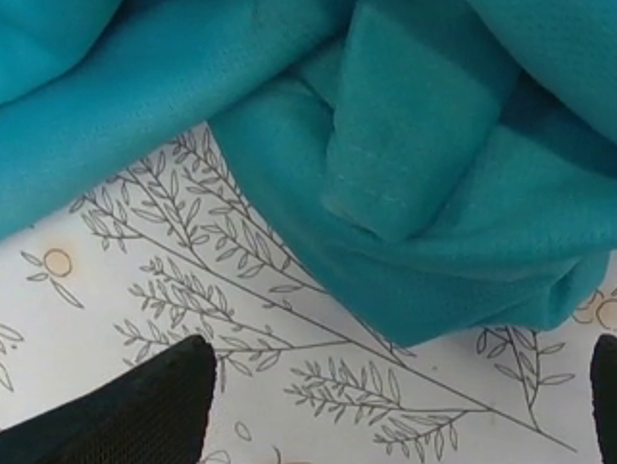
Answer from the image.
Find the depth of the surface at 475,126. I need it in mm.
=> 129 mm
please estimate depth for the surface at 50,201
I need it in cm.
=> 19.1 cm
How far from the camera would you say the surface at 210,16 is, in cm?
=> 15.2 cm
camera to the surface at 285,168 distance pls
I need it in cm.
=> 16.5 cm
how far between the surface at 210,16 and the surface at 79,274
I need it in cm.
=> 9.5 cm
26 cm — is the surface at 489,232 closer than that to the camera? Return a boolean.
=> true
